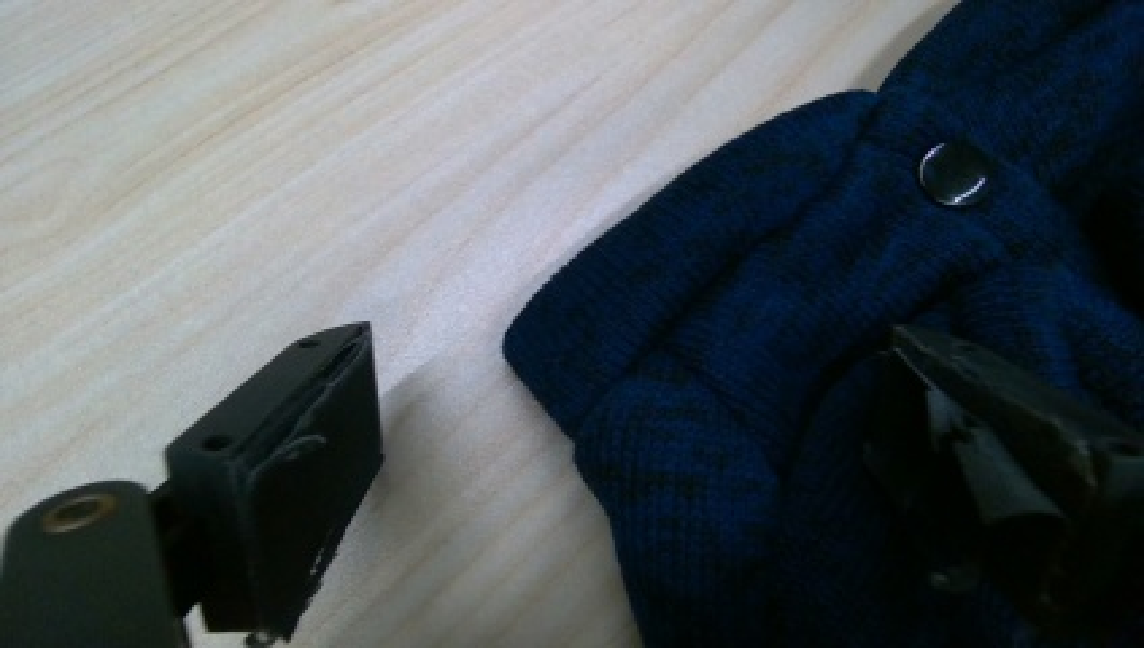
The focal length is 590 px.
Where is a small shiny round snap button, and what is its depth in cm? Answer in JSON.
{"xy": [959, 176], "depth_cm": 10.1}
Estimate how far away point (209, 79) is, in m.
0.129
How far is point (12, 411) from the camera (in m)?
0.104
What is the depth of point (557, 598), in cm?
9.9
